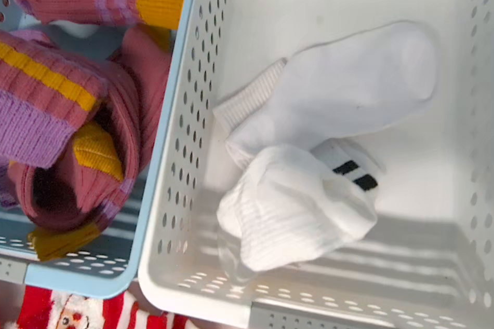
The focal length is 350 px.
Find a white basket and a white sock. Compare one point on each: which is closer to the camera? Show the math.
White basket: at (441, 292), depth ≈ 24.9 cm
White sock: at (358, 82), depth ≈ 28.3 cm
Depths: 24.9 < 28.3
Closer: white basket
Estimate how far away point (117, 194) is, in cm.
25.5
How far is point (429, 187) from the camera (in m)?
0.265
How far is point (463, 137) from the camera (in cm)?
26.3
